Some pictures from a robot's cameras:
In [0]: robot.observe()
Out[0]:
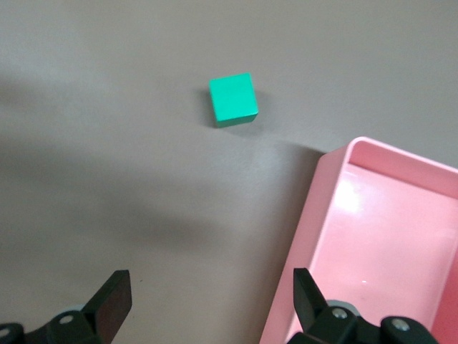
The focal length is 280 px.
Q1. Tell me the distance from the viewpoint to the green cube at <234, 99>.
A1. 0.316 m

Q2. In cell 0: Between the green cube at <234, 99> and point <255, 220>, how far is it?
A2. 0.157 m

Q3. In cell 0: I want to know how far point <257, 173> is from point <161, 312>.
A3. 0.221 m

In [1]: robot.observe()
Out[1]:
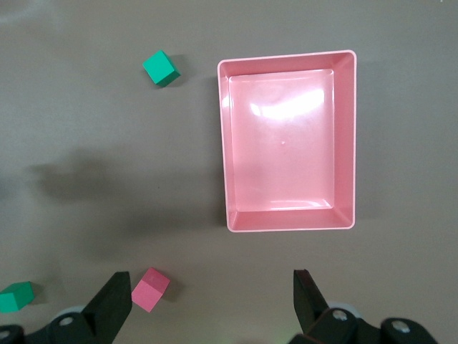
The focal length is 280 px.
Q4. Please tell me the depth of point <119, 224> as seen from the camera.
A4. 0.667 m

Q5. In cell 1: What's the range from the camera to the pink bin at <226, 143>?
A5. 0.550 m

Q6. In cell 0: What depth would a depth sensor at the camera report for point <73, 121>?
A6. 0.355 m

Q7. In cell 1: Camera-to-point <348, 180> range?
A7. 0.535 m

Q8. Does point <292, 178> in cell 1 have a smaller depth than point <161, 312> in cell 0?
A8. nope

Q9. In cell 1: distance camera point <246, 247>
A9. 0.649 m

